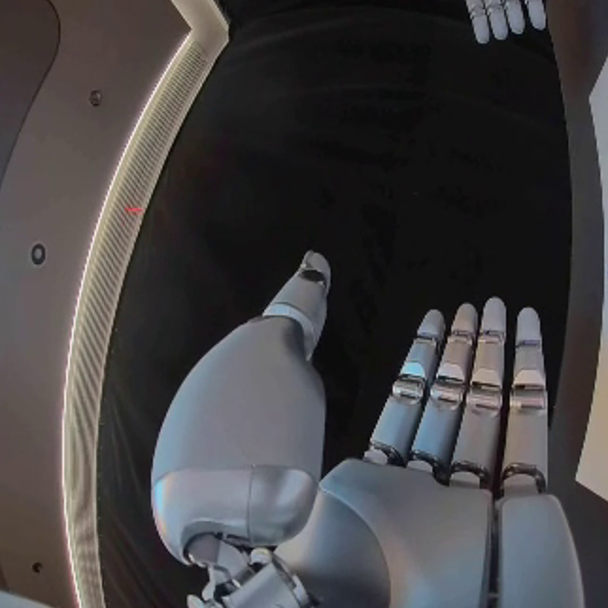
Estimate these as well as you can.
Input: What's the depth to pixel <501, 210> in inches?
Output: 18.4 in.
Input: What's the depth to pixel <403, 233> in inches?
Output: 22.6 in.
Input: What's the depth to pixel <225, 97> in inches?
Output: 42.9 in.
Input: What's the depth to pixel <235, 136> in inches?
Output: 39.1 in.
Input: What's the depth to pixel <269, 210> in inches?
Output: 32.8 in.
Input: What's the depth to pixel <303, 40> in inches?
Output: 35.3 in.
